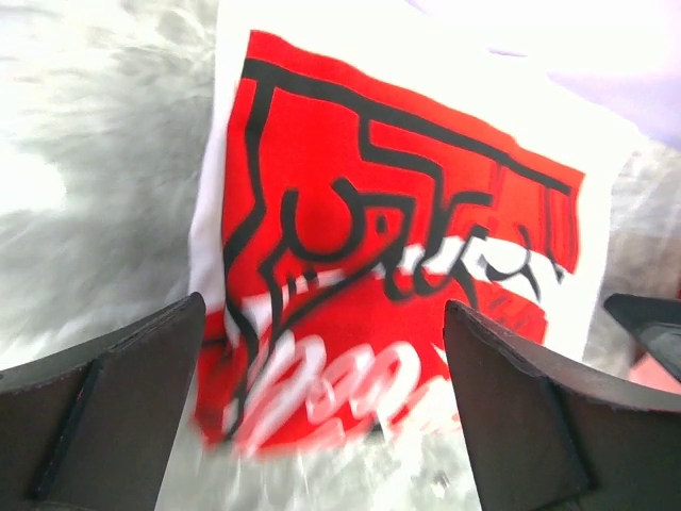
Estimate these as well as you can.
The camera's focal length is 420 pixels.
Distance of the folded white t-shirt at (x=404, y=245) from the lens?
1. 197 mm
2. 288 mm
Answer: 1
how far is the folded white t-shirt at (x=404, y=245) from the point at (x=84, y=133) in real life
1. 209 mm
2. 141 mm
3. 310 mm
Answer: 2
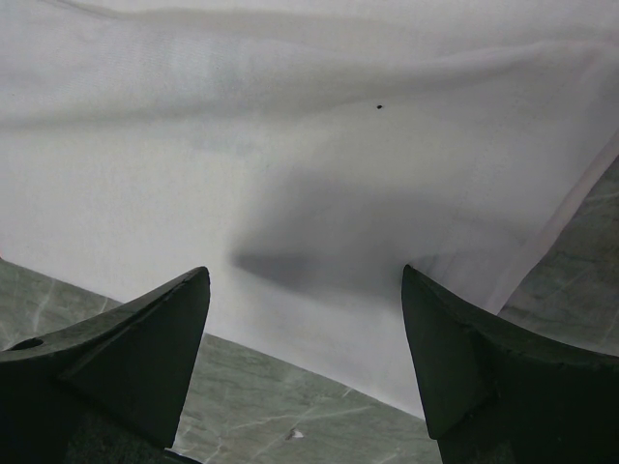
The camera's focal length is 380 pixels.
Distance of the point at (x=48, y=150) from the lens?
1. 159 mm
2. 73 mm
Answer: 1
how far is the point at (x=383, y=44) from the hem at (x=558, y=222) in real life
1. 213 mm
2. 83 mm
3. 133 mm
4. 51 mm
Answer: 2
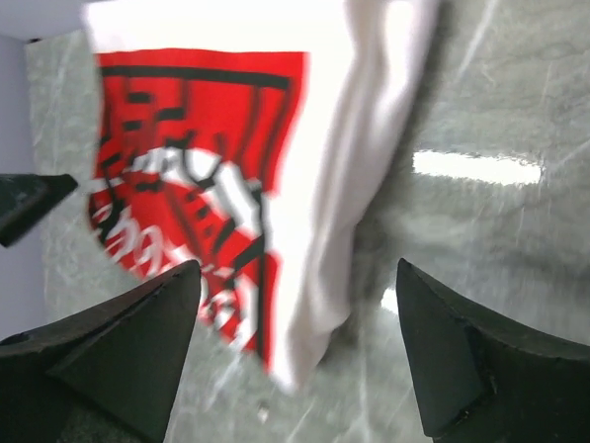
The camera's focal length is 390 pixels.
Distance of the point at (x=53, y=411) from the lens?
1. 20 mm
2. 37 mm
3. 67 mm
Answer: 3
how far is the marbled table at (x=500, y=105) from the point at (x=53, y=411) in real life
1. 168 mm
2. 273 mm
Answer: 1
